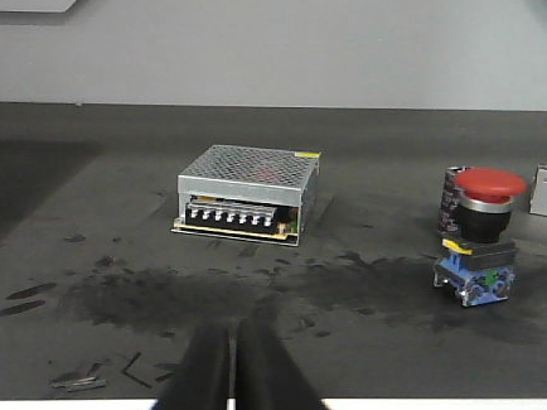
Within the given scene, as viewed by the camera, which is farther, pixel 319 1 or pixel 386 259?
pixel 319 1

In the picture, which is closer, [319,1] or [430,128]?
[430,128]

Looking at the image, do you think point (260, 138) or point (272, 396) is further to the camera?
point (260, 138)

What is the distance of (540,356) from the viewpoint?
0.337 m

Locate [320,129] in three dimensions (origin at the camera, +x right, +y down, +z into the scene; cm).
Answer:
(6.3, -10.1, 83.3)

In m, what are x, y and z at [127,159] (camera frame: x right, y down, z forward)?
(-0.155, -0.048, 0.653)

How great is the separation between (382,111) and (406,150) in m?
0.242

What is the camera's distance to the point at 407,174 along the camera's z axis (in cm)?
64.6

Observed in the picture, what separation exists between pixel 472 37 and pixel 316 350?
771 mm

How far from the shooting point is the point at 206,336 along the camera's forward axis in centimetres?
10.5

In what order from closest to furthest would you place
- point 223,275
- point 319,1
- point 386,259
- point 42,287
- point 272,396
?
point 272,396, point 42,287, point 223,275, point 386,259, point 319,1

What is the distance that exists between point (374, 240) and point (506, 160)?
305 mm

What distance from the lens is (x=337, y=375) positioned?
1.013 feet

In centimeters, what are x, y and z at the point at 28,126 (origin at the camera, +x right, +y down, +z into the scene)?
(-31.2, -10.0, 77.6)

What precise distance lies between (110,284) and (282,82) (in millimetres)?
639

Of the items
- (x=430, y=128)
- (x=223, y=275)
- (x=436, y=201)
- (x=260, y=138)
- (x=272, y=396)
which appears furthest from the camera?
(x=430, y=128)

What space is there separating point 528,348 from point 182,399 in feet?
0.997

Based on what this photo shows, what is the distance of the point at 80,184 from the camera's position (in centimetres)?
56.7

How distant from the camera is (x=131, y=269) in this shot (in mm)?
406

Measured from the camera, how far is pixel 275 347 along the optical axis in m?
0.101

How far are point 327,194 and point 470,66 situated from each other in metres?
0.525

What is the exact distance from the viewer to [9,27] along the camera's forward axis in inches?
35.11

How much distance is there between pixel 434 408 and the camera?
0.253 m
